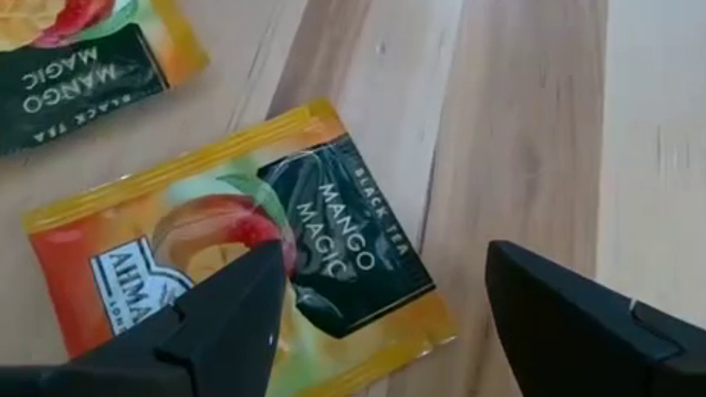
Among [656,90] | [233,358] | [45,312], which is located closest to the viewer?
[233,358]

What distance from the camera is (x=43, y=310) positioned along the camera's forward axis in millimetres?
93

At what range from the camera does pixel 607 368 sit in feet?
0.224

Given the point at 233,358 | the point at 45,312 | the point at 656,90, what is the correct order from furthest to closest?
1. the point at 656,90
2. the point at 45,312
3. the point at 233,358

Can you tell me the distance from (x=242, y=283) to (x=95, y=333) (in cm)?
3.4

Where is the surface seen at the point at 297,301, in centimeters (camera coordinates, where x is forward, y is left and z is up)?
(9.9, 1.1, -2.0)

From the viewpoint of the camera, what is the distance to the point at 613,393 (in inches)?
2.65

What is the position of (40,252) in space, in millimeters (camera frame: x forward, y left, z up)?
(96, 61, -11)

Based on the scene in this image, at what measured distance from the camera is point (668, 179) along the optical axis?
0.112 metres

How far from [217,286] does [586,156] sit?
0.280 feet

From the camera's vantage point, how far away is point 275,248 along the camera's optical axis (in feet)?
0.322

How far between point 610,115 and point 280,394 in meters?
0.096

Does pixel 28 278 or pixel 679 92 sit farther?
pixel 679 92

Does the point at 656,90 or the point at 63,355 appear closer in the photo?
the point at 63,355

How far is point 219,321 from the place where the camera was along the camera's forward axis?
0.069 m

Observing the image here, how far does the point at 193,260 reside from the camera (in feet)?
0.327

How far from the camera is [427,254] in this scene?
105mm

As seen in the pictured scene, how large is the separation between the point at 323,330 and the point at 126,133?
0.195 ft

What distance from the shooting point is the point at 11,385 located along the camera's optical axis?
0.034 m

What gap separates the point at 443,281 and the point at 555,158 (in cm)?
4.0

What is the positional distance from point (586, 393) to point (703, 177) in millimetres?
69

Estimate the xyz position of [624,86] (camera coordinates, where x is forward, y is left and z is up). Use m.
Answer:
(0.120, -0.066, 0.027)
